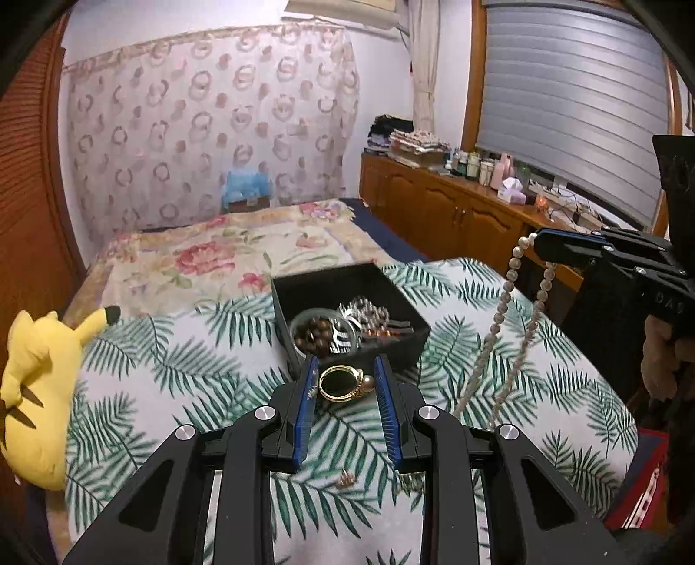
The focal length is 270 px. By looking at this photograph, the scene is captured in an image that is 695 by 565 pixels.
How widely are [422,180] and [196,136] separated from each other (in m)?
1.606

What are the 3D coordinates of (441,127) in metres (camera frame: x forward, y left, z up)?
(1.723, -0.750, 1.337)

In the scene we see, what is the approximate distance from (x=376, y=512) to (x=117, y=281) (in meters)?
1.102

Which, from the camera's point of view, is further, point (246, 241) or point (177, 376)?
point (246, 241)

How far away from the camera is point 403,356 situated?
0.252 m

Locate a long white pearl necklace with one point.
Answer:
(517, 313)

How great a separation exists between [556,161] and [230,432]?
185.4 centimetres

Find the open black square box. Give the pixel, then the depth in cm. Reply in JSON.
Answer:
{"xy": [348, 313], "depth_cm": 30.1}

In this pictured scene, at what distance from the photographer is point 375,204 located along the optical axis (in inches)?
83.69

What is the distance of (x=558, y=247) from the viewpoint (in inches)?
4.69

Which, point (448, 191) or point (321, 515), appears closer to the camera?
point (321, 515)

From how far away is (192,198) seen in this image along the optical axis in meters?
1.663

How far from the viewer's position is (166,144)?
133.4 cm

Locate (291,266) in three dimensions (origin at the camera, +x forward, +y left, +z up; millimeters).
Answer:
(947, 201, 106)

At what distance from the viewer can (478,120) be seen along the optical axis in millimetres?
1466

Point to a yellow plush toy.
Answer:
(39, 391)

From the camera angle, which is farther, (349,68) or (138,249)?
(349,68)

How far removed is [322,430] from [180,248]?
113.2 centimetres

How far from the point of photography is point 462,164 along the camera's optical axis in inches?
62.54

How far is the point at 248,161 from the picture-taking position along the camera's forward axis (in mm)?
1739
